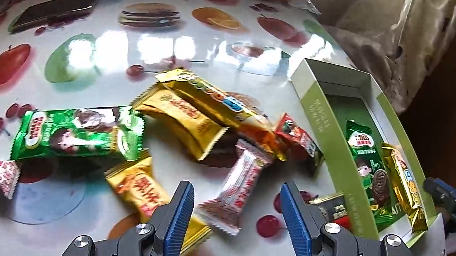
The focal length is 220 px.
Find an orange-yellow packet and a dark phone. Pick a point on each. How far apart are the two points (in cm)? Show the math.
Orange-yellow packet: pixel (212, 101), depth ≈ 18.5 cm
Dark phone: pixel (69, 7), depth ≈ 22.2 cm
Offset in the image plane ≈ 29.4 cm
Depth offset = 22.2 - 18.5 = 3.7 cm
Straight-line distance = sqrt(offset in the image plane^2 + depth offset^2) = sqrt(29.4^2 + 3.7^2) = 29.6 cm
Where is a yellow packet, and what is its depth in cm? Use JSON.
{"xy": [130, 179], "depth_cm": 13.2}
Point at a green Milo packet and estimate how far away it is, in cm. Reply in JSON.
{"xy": [98, 131], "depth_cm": 14.3}
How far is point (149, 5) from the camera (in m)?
0.284
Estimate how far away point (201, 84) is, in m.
0.189
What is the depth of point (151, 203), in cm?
12.3
